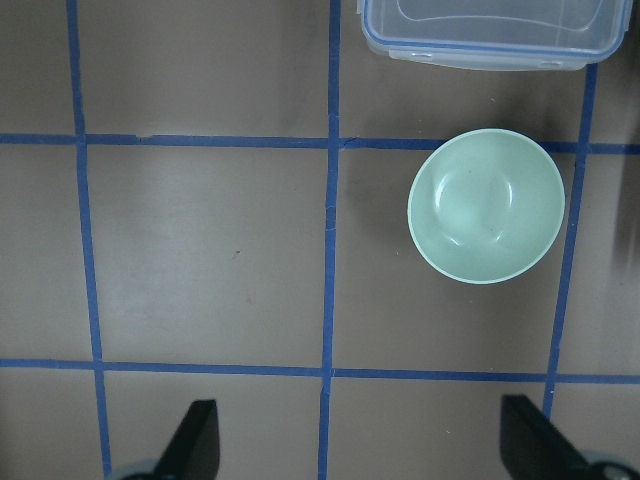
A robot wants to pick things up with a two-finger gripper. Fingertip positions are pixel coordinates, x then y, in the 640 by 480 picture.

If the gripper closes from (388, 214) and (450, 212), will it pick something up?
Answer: Yes

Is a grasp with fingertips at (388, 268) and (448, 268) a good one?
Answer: No

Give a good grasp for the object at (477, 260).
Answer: [[487, 182], [515, 124]]

